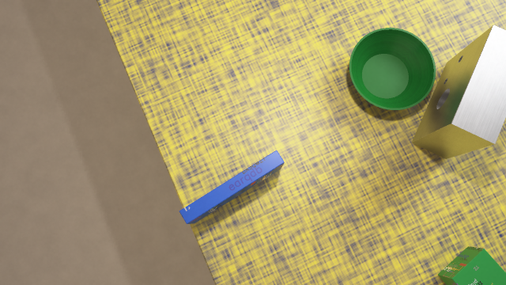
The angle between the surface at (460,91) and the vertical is 0 degrees.
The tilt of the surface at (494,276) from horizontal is 0 degrees.
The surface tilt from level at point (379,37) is 56 degrees.
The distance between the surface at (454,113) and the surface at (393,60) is 165 mm.
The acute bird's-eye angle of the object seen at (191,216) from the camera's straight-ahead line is 58 degrees.
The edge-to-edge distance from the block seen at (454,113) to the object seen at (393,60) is 14 mm.
